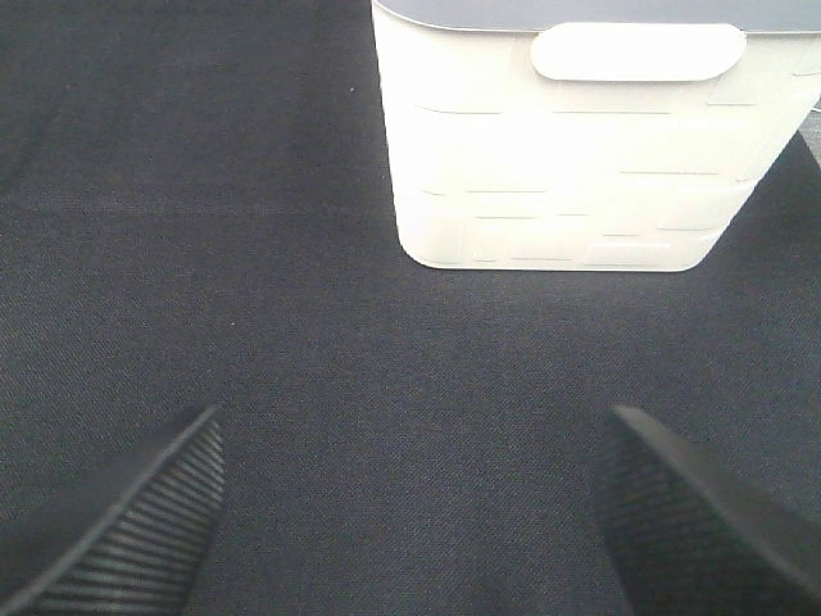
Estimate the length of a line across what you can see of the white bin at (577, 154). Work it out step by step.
Real size: about 20.1 cm
Edges: (386, 136), (792, 136)
Size in the image = 792 - 386 = 406 px
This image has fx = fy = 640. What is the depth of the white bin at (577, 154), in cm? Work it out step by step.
Distance from the camera = focal length * real size / size in the image = 640 * 20.1 / 406 = 31.7 cm
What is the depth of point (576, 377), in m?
0.368
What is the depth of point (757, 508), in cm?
8.1
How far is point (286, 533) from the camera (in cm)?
31.6
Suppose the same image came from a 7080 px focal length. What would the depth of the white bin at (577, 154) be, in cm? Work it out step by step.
Distance from the camera = focal length * real size / size in the image = 7080 * 20.1 / 406 = 350.5 cm
